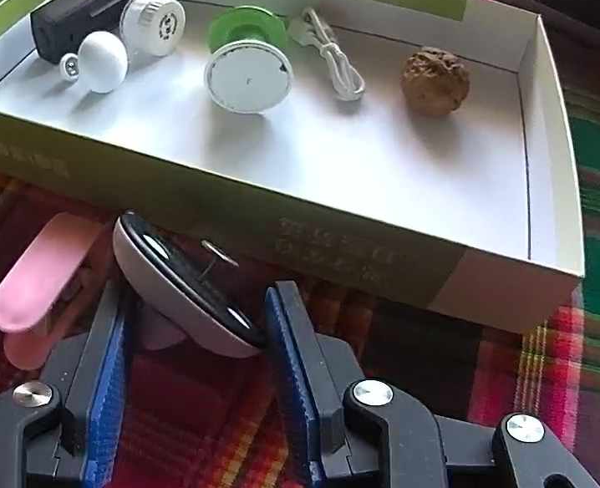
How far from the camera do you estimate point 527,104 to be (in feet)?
0.70

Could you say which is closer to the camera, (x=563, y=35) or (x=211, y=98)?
(x=211, y=98)

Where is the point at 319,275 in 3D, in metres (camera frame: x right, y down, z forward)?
(0.006, 0.010, 0.159)

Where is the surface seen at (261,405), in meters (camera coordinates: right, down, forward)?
(-0.009, 0.045, 0.139)

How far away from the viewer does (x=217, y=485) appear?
125 millimetres

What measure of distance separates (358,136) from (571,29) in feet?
0.58

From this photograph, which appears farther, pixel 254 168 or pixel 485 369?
pixel 254 168

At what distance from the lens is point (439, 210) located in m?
0.18

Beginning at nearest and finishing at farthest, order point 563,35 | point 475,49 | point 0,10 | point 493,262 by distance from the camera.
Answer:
1. point 493,262
2. point 0,10
3. point 475,49
4. point 563,35

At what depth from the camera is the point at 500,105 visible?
8.63 inches

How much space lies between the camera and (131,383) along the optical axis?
13.7 centimetres

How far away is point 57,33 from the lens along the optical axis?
196 millimetres

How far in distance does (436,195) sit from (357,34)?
0.339 feet

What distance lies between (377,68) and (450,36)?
0.04 meters

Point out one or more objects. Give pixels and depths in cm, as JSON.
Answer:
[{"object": "green-sided tray", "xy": [181, 174], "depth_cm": 13.8}]

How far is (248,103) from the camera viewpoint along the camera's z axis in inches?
7.73

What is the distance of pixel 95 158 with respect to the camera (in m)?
0.14

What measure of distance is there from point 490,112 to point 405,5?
65mm
